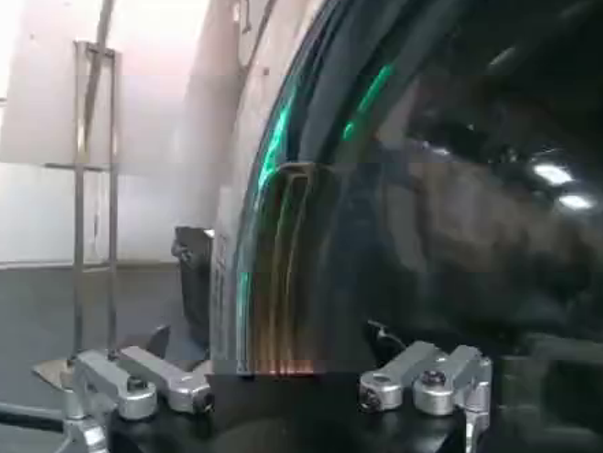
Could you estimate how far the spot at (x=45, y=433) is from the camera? Close to 28.0 in.
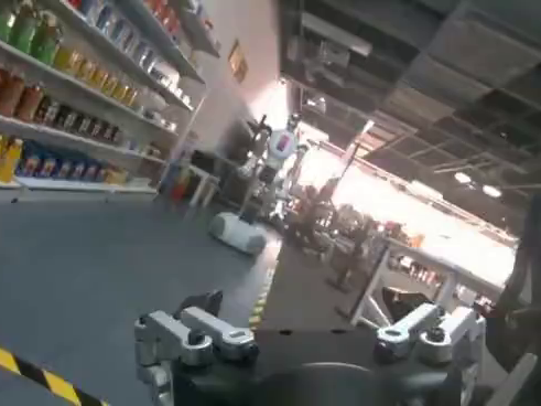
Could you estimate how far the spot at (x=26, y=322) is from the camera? Close to 46.9 in.
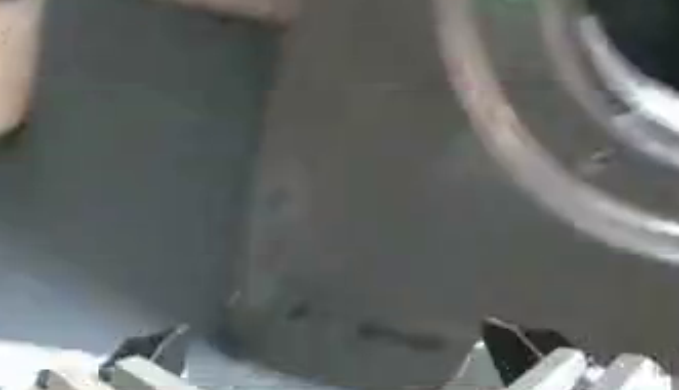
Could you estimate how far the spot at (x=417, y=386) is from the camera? Close to 27.1 in.
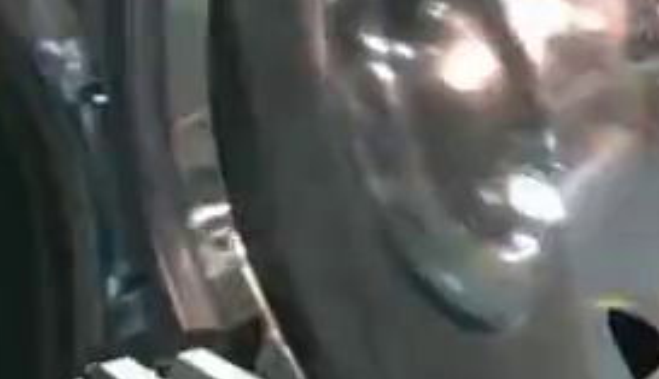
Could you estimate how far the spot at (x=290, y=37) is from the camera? Close to 27.5 in.
